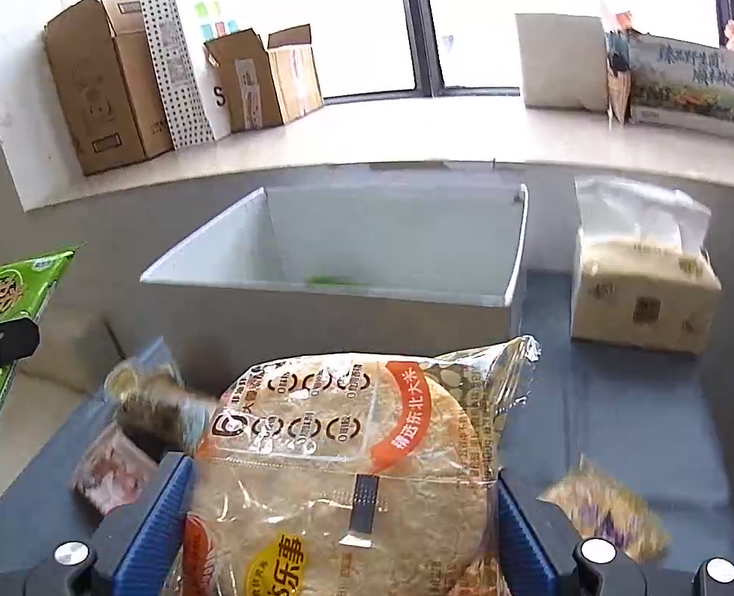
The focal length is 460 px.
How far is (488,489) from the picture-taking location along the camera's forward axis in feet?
0.297

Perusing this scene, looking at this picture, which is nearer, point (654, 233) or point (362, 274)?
point (654, 233)

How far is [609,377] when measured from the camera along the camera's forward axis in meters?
0.348

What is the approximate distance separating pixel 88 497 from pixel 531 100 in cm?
85.2

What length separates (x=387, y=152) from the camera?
54.2 cm

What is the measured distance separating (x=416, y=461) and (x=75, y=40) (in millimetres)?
1052

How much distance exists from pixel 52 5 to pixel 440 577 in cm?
123.8

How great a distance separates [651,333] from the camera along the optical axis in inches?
14.06

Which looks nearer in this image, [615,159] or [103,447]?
[103,447]

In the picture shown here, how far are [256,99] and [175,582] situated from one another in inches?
35.83

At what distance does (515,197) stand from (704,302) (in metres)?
0.199

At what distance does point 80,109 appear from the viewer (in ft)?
2.663

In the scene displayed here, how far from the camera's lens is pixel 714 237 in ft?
1.326

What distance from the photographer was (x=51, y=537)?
10.31 inches

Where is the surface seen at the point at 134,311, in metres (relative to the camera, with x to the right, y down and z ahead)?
(-0.445, 0.020, 0.809)

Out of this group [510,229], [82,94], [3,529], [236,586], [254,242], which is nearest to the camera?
[236,586]

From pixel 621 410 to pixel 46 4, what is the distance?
1271mm

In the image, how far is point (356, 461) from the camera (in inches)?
3.68

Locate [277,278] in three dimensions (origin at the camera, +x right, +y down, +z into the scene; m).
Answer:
(-0.106, -0.024, 0.539)

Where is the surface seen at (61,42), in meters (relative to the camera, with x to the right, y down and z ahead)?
(-0.636, -0.576, 0.724)

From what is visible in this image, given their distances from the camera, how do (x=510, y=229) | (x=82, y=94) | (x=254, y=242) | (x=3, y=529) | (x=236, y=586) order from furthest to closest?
(x=82, y=94) > (x=254, y=242) > (x=510, y=229) > (x=3, y=529) > (x=236, y=586)

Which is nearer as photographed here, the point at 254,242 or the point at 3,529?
the point at 3,529

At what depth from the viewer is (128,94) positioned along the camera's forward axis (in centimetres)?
76.4
